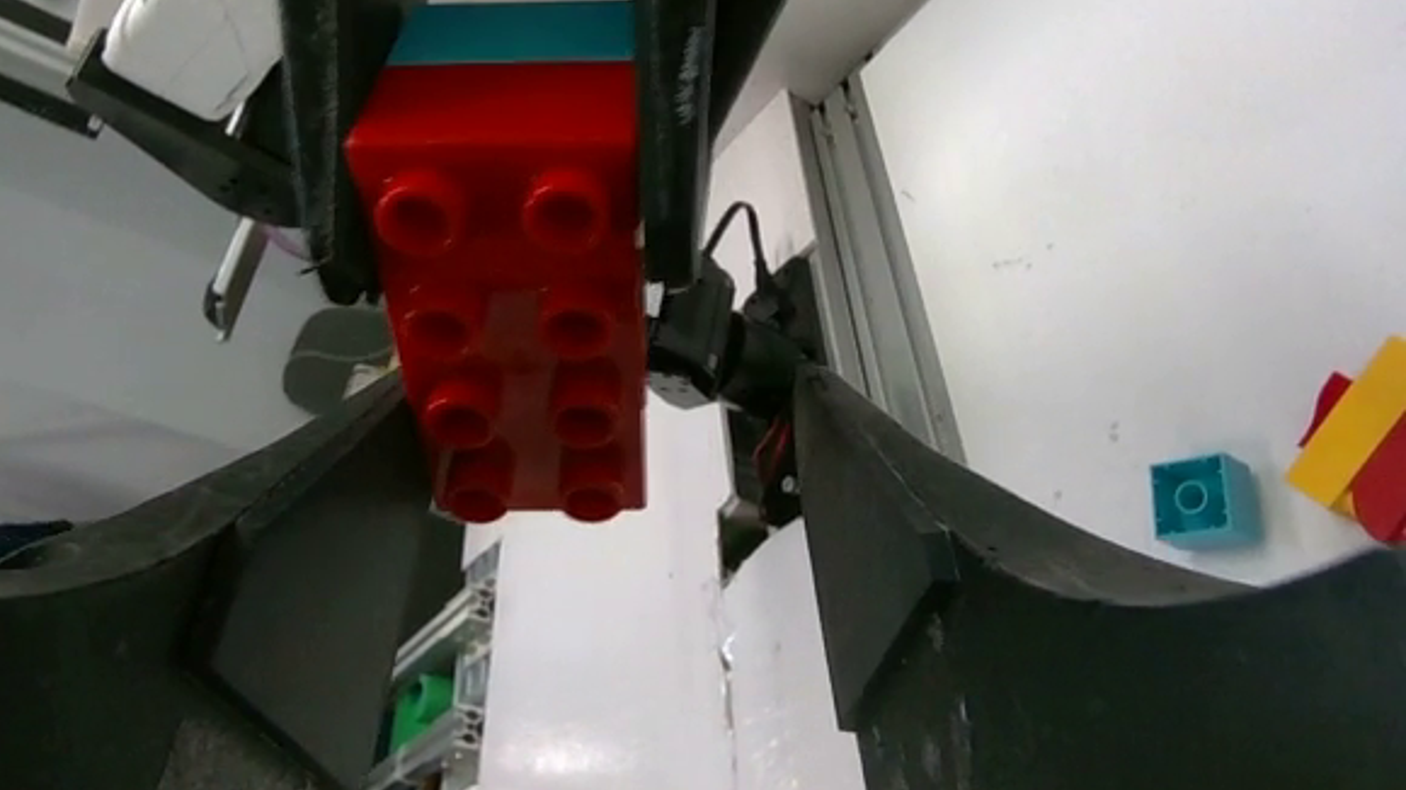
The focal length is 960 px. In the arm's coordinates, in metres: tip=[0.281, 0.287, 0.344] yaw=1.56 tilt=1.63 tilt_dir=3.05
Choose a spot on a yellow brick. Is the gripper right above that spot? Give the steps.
Yellow brick: at (1370, 408)
Going straight down, the gripper lands: below the image
Gap right in the image ≈ 0.032 m
Gap up in the image ≈ 0.105 m
Image right, in the arm's axes = (cos(yaw), sin(yaw)) = (cos(1.56), sin(1.56)) = (0.011, 1.000)
Image up, in the arm's axes = (-sin(yaw), cos(yaw)) = (-1.000, 0.011)
Move = gap right · image right + gap up · image up = 0.032 · (0.011, 1.000) + 0.105 · (-1.000, 0.011) = (-0.105, 0.033) m
Target = tip + move = (0.281, 0.287) + (-0.105, 0.033) = (0.176, 0.320) m
Distance to move = √((-0.105)² + 0.033²) = 0.110 m
Lined up (within 0.02 m)? 0.110 ≥ 0.02, so no
